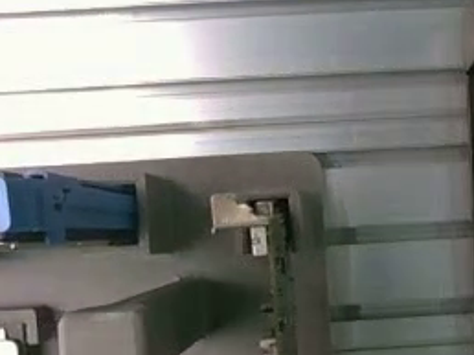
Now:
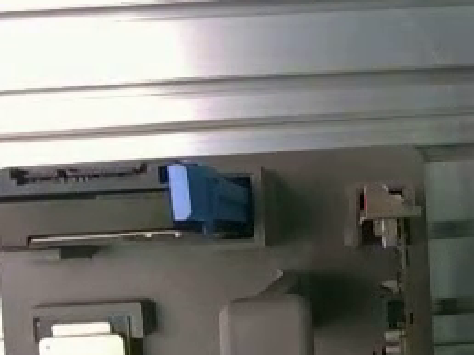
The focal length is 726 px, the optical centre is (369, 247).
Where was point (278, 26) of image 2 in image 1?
[176, 33]
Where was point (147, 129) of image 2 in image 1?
[46, 136]
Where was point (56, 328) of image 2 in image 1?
out of view
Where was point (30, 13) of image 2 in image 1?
out of view
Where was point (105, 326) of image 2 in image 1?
out of view
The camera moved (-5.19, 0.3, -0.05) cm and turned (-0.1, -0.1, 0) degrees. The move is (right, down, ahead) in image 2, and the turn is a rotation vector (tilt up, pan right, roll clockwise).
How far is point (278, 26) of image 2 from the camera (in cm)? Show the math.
In image 1: (176, 33)
Lens distortion: small
With the camera's turn undone = (176, 33) rotated by (0.1, 0.1, 0) degrees = (177, 32)
Parallax in x = 177 − 278 = -101 px
Pixels from centre = 177 − 369 = -192 px
Depth = (focal length × move right − pixels from centre × move ahead) / parallax = (726 × (-5.19) − (-192) × (-0.05)) / (-101) = (-3767.94 − 9.6) / (-101) = -3777.54 / (-101) = 37.4 cm
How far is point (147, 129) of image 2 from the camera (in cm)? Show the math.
In image 1: (46, 136)
Lens distortion: small
With the camera's turn undone = (46, 136) rotated by (0.1, 0.1, 0) degrees = (47, 135)
Parallax in x = 47 − 147 = -100 px
Pixels from centre = 47 − 369 = -322 px
Depth = (focal length × move right − pixels from centre × move ahead) / parallax = (726 × (-5.19) − (-322) × (-0.05)) / (-100) = (-3767.94 − 16.1) / (-100) = -3784.04 / (-100) = 37.8 cm
